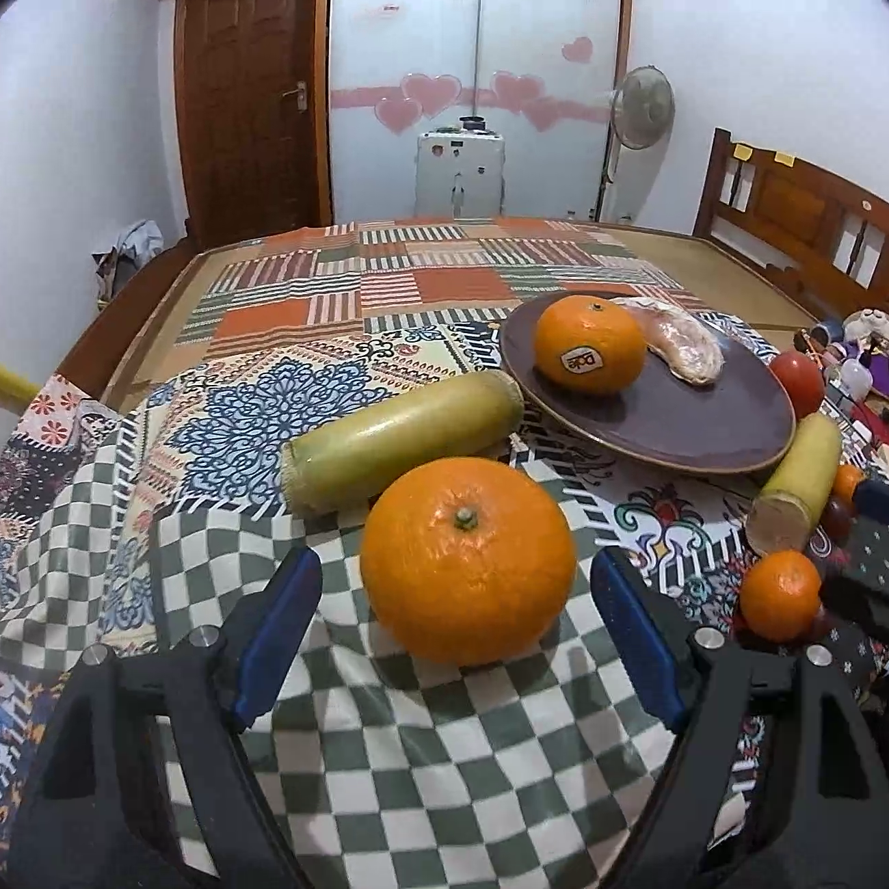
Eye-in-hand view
Prompt: Which side of the small orange @ (x=590, y=344) do I nudge, left or right, so it ends up closer to the middle of the image?
[a] left [b] right
Response: [b] right

Prompt: If the items were numbered upward starting from the bottom of the picture, which of the large orange @ (x=468, y=556) or the small orange @ (x=590, y=344) gets the smaller number?
[a] the large orange [b] the small orange
Response: [a] the large orange

